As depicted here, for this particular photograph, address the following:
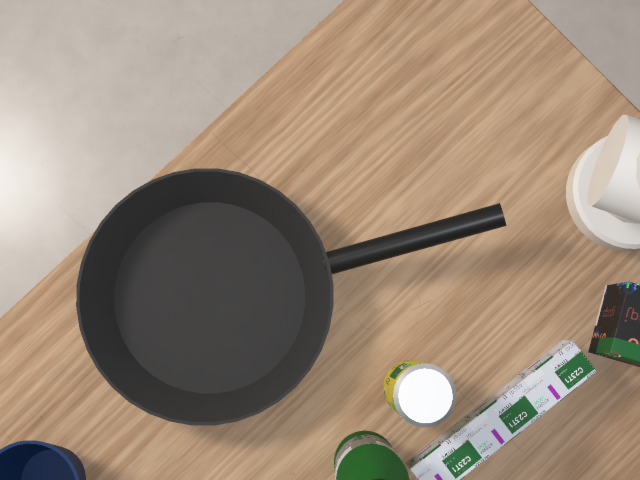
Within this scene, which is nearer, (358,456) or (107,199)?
(358,456)

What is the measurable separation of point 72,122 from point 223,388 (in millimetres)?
861

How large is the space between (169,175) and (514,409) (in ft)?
1.273

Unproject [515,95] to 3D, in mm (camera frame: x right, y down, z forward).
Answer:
(195, -144, 986)

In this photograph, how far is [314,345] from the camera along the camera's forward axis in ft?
3.036

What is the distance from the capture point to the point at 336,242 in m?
0.972

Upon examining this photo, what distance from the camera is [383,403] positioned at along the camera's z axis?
95.7 cm

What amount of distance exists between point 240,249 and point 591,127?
0.368 meters

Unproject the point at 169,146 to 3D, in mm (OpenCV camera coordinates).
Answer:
(-254, -158, 1670)

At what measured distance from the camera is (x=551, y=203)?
976 mm

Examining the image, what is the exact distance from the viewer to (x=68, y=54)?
168.5cm

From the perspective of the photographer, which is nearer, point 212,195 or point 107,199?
point 212,195

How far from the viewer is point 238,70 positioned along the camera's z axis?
1683 millimetres

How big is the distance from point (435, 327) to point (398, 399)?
15.4 centimetres

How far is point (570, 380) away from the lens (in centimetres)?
91.5

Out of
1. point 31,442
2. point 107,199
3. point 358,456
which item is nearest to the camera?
point 358,456

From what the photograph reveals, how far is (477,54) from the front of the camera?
99.0 centimetres
